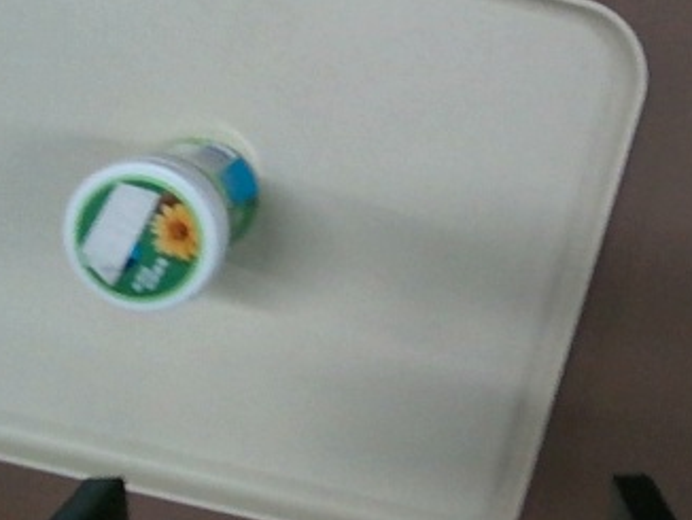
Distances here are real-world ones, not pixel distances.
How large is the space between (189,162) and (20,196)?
12.1 cm

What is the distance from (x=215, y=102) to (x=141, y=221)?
0.298ft

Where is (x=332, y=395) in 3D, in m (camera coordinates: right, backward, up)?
(-0.006, -0.393, -0.063)

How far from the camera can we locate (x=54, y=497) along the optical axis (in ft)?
1.384

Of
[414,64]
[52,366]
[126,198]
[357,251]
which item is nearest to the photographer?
[126,198]

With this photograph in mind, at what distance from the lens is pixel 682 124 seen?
0.346m

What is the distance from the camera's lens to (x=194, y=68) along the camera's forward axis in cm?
35.8

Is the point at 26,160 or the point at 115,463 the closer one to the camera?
the point at 26,160

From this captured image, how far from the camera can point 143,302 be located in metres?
0.300

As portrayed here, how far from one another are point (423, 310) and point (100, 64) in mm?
180

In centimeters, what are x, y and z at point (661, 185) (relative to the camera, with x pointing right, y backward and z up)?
(14.1, -35.4, 3.3)

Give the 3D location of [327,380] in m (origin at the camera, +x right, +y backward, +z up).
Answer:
(-0.008, -0.391, -0.056)

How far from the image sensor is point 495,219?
36.4 centimetres

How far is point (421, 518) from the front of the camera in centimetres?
40.6

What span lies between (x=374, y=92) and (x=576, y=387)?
6.58 inches

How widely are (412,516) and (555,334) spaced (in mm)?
115

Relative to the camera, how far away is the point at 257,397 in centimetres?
39.7

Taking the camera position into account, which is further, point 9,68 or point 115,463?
point 115,463

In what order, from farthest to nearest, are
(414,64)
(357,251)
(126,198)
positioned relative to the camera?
1. (357,251)
2. (414,64)
3. (126,198)

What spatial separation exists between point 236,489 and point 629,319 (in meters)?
0.204

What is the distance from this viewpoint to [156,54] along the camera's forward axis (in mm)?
358

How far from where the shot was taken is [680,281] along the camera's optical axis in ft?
1.197

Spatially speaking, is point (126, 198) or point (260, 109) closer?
point (126, 198)
